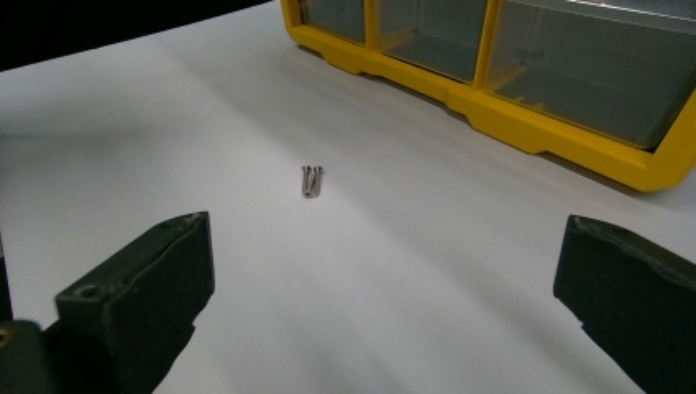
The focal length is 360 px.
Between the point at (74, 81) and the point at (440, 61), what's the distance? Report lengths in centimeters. Somewhere around 41.4 cm.
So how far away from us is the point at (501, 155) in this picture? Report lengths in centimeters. Approximately 25.0 cm.
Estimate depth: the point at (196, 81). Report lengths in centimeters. About 38.5 cm from the camera.
